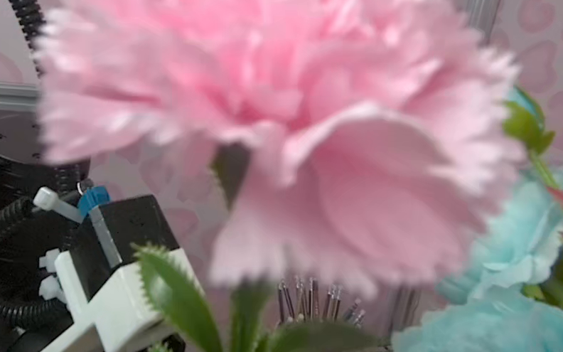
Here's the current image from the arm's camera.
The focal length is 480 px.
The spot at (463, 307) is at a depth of 0.18 m.
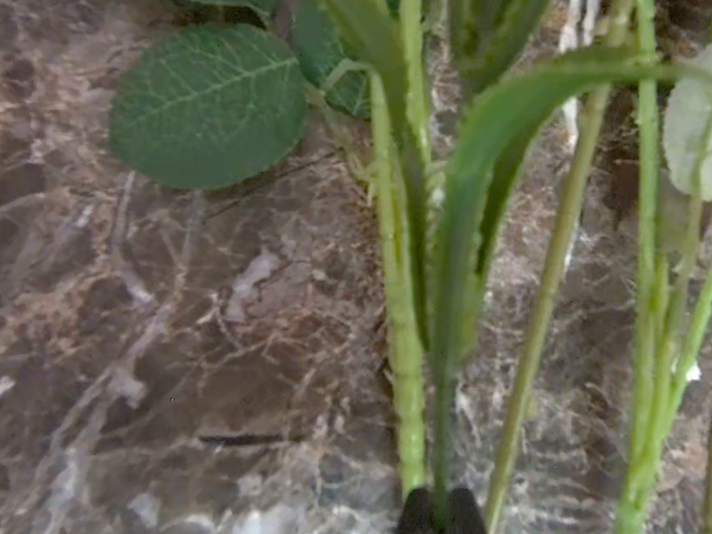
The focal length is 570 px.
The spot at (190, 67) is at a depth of 0.12 m.
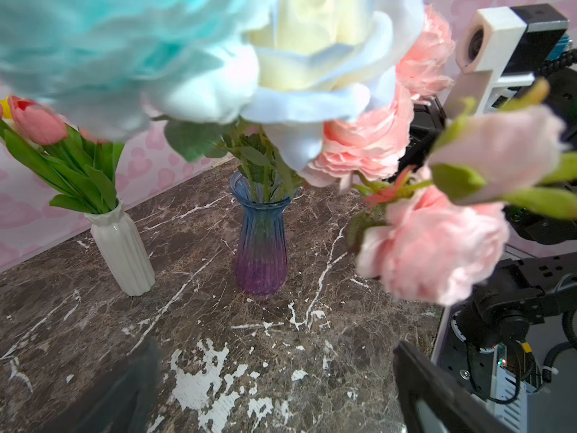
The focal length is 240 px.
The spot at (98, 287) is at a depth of 0.45 m.
